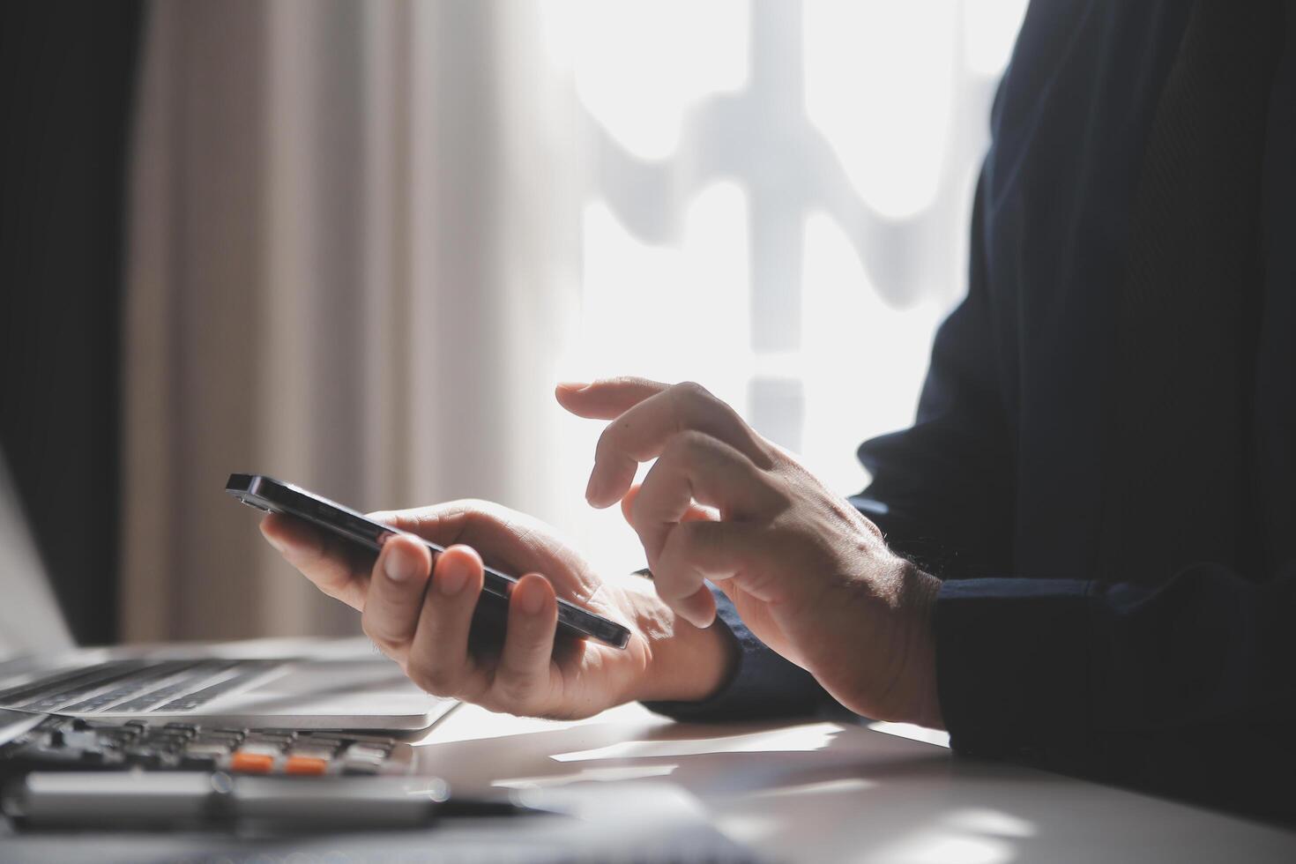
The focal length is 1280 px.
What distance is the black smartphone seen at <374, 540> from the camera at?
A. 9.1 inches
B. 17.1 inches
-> B
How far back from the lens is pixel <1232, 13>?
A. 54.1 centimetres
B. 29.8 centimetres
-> A
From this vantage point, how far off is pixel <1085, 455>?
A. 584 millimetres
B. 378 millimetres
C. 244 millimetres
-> A
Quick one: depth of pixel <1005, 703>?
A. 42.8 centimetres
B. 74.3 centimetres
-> A
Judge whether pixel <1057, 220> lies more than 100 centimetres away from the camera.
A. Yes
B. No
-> B
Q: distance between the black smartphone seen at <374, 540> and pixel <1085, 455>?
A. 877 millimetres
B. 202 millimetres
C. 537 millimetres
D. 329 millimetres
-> D
